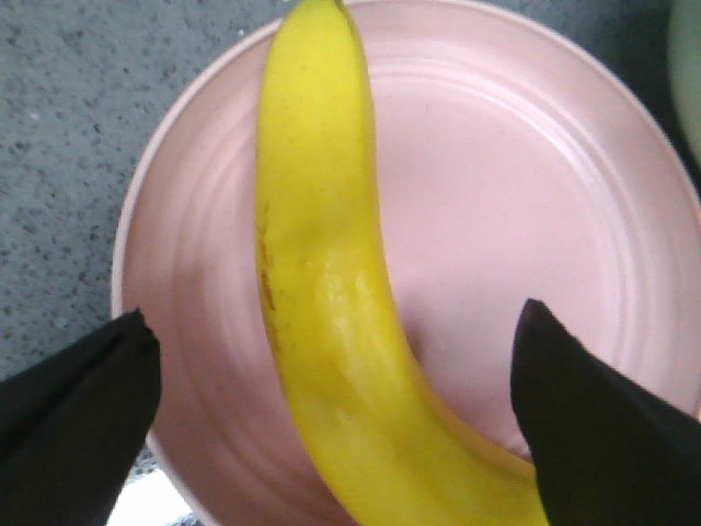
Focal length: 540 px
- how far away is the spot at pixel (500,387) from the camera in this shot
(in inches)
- about 7.4 in
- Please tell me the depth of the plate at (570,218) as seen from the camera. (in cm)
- about 20.2 cm
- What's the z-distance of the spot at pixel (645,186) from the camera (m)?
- about 0.198 m
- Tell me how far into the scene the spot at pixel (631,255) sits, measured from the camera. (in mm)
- about 199 mm
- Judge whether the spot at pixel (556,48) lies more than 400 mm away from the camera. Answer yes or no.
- no
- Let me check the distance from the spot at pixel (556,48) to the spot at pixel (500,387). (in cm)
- about 12.4 cm
